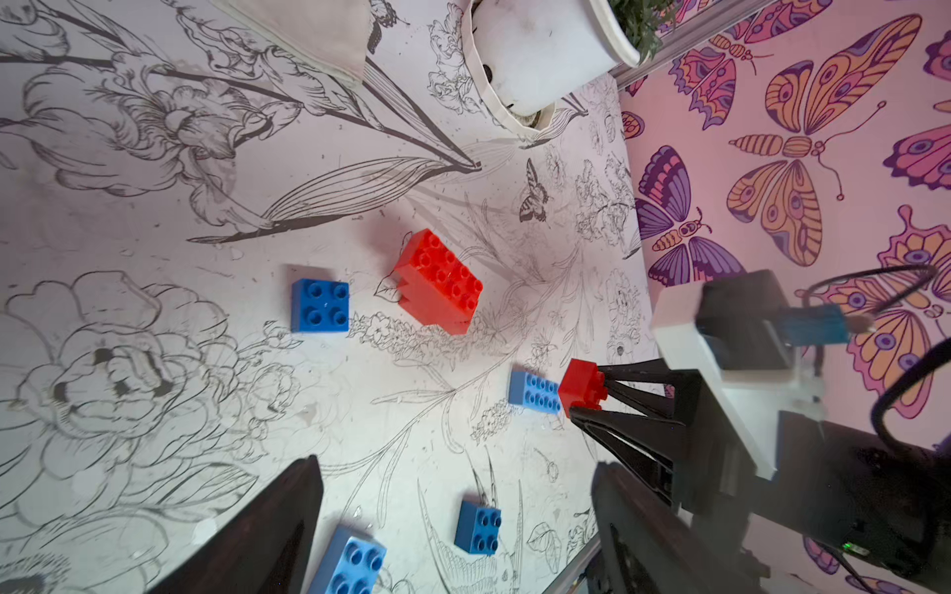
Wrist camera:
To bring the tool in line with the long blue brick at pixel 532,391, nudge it right.
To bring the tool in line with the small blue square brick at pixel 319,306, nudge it left.
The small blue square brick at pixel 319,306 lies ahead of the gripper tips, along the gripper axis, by 5 inches.
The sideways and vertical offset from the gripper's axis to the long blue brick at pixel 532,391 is 3 inches right and 6 inches down.
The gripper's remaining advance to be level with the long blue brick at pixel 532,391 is 8 inches.
